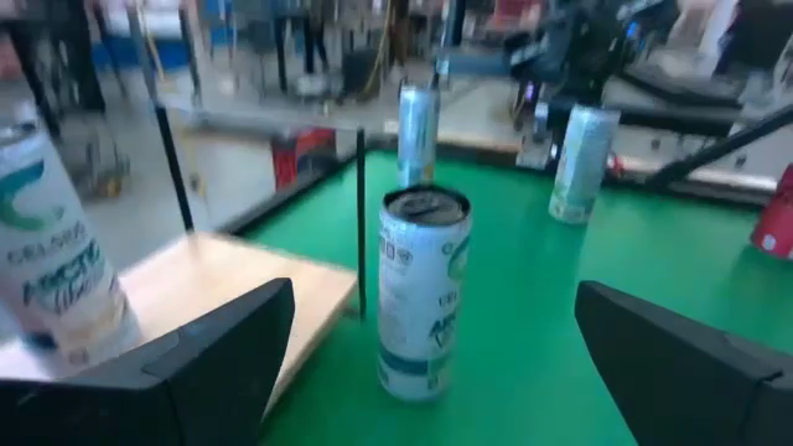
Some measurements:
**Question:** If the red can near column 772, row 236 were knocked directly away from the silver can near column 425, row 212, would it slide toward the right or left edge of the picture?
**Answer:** right

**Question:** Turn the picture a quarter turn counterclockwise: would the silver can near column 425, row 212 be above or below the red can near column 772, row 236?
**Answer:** below

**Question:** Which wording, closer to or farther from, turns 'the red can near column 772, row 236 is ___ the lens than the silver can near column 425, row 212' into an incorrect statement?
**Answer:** closer to

